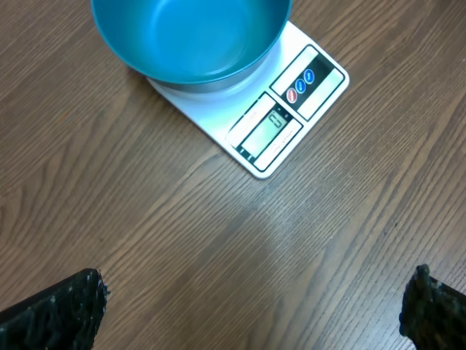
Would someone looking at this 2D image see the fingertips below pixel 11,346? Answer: No
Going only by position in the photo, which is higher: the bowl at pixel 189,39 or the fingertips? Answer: The bowl at pixel 189,39
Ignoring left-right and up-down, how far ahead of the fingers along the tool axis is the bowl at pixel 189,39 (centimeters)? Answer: About 27.6 cm
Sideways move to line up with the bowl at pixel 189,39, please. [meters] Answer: 0.069 m to the left
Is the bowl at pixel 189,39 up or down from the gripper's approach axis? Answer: Up
